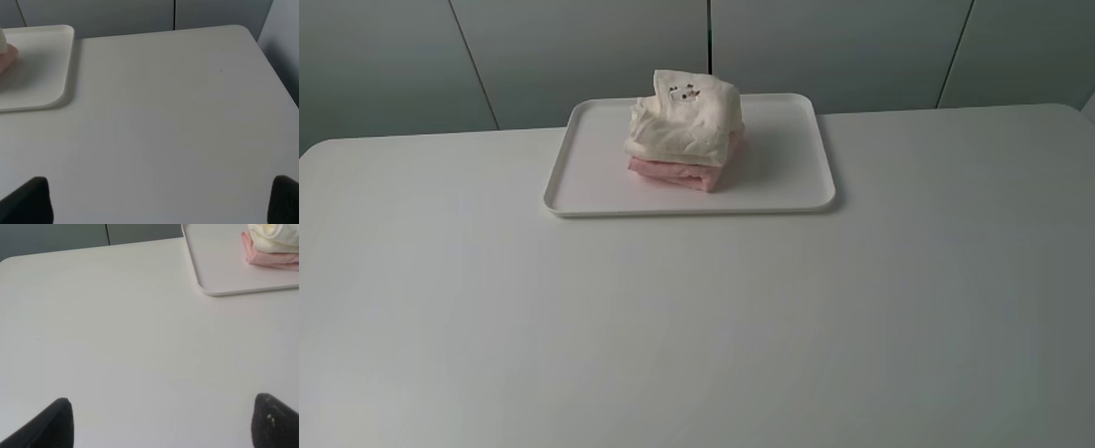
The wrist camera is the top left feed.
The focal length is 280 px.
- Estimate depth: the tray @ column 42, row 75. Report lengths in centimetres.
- roughly 56.5 cm
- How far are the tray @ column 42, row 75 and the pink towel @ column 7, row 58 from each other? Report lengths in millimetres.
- roughly 87 mm
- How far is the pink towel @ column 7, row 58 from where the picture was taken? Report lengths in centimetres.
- roughly 58.1 cm
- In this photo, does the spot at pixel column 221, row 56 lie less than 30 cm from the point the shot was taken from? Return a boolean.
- false
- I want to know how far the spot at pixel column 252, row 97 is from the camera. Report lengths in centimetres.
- roughly 51.5 cm
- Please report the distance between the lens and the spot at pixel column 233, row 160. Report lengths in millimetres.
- roughly 428 mm
